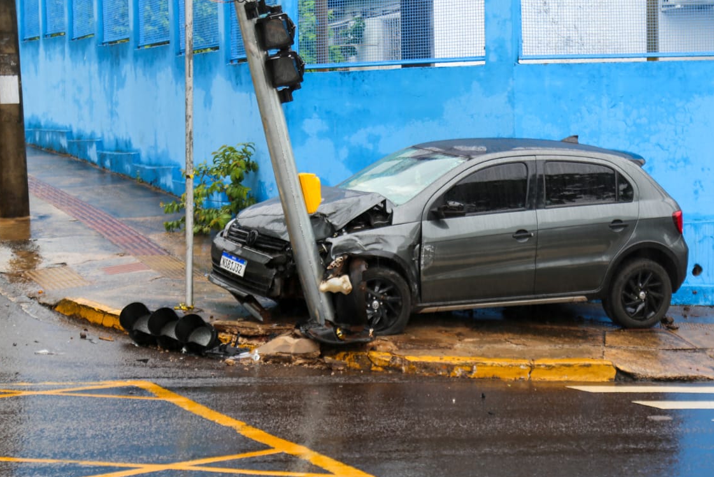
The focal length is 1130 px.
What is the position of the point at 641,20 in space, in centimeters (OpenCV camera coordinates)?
(333, -256, 1307)

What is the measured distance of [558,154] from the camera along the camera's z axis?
10729 millimetres

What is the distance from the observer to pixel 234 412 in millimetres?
7634

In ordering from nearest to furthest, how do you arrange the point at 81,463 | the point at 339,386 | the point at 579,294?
the point at 81,463 → the point at 339,386 → the point at 579,294

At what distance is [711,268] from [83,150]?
12.3 meters

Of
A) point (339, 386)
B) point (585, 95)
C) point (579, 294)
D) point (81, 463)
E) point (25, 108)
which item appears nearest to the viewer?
point (81, 463)

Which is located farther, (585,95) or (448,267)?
(585,95)

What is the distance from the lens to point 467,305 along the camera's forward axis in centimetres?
1039

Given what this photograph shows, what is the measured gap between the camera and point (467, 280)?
33.7ft

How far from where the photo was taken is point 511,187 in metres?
10.5

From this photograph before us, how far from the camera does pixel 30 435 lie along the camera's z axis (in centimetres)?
695

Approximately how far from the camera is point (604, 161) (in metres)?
10.9

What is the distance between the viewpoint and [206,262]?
13.3 m

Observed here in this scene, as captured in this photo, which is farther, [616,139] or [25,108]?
[25,108]

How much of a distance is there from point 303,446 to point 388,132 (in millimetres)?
7222

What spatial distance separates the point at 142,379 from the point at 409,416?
7.19 feet

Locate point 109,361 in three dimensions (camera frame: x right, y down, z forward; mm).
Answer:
(-2005, 1001, 9312)

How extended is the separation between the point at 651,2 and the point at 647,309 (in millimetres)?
3970

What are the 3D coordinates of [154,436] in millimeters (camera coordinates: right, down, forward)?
(-1233, 1206, 6979)

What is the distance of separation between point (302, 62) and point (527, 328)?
11.3 feet

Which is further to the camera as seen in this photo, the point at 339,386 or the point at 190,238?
the point at 190,238

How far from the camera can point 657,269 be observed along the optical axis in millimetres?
11038

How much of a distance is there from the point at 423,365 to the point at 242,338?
1729 mm
